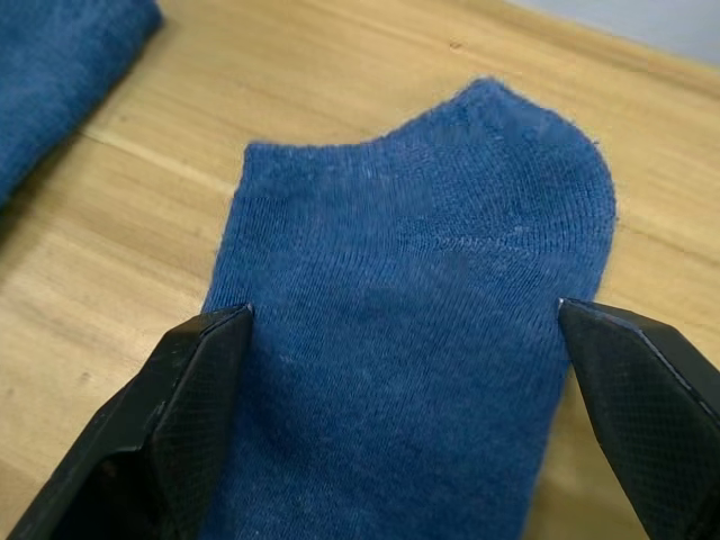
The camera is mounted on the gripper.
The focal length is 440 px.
How far away does point column 83, row 116 sit from the point where this was shot? (in inches) Format: JSON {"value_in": 5.2}
Where along the depth axis is point column 674, row 309, counting from the camera? (in inches) Format: JSON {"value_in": 4.5}
in the picture how much farther away point column 716, row 318 is than point column 353, row 389
(in inches) Format: JSON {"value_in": 0.8}
Now find how far point column 285, row 493 is from point column 674, row 309. (in inches) Format: JSON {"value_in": 4.3}
What depth would a depth sensor at the camera report for point column 285, row 493? (in inches) Format: JSON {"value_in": 3.5}
i need the depth for point column 313, row 119
(in inches) Format: JSON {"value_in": 5.4}
Quick one: depth of point column 439, row 195? (in inches) Format: JSON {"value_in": 4.4}
